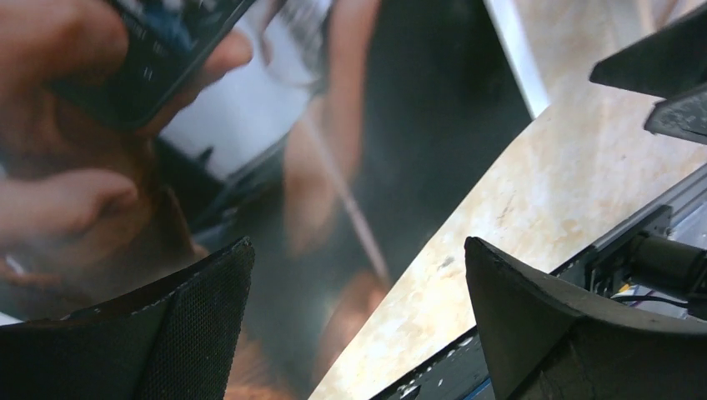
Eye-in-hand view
Depth to pixel (67, 190), please. Say it as you would aloud. one hundred thirty millimetres
Depth to pixel (43, 107), please. Say it as you would aloud. one hundred twenty-two millimetres
Depth to pixel (623, 97), please. Say it as you would aloud. three hundred forty-six millimetres
